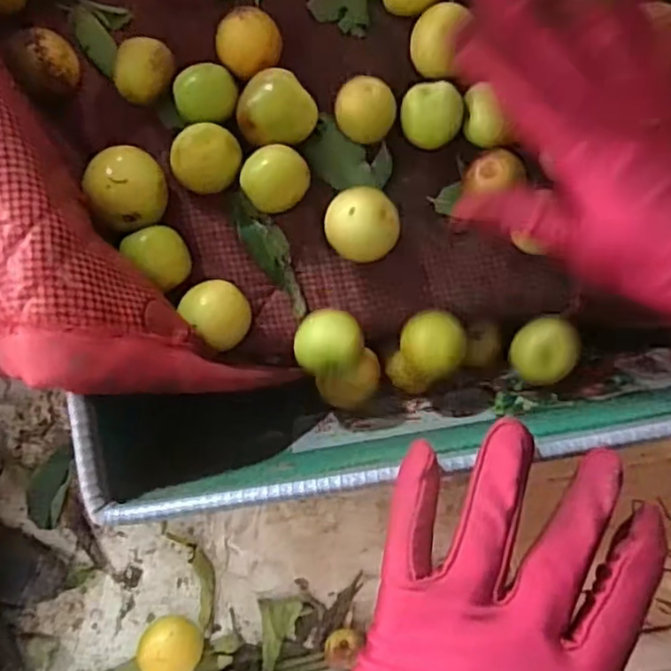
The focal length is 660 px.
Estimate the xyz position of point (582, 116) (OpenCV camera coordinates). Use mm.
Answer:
(109, -97, 291)

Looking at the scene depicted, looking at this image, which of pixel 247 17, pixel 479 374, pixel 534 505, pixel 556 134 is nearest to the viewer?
pixel 534 505

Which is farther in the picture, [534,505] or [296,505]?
[296,505]

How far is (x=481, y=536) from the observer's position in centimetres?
24.9

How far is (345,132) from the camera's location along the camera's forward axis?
1.139 ft

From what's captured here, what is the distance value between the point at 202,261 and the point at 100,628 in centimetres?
20.6

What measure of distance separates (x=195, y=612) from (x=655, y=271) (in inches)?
11.16

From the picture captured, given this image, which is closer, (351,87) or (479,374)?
(351,87)

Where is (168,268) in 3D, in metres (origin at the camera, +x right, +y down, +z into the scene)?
(-0.085, -0.034, 0.334)

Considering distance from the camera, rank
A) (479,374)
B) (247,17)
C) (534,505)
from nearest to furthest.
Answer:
(534,505) < (247,17) < (479,374)

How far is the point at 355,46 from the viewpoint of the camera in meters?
0.36

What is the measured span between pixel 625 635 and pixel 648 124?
209 millimetres

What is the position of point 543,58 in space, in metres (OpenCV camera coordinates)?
(0.094, -0.125, 0.296)

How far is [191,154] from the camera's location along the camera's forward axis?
0.33m

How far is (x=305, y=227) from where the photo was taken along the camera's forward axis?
1.174 feet

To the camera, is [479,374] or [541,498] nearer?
[541,498]

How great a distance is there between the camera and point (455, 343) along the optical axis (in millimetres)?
336

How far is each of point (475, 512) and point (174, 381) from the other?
143mm

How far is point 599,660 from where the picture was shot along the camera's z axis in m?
0.23

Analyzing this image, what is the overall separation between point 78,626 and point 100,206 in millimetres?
225

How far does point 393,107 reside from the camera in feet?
1.12

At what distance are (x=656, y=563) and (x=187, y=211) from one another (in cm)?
27.3

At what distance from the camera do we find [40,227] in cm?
26.9
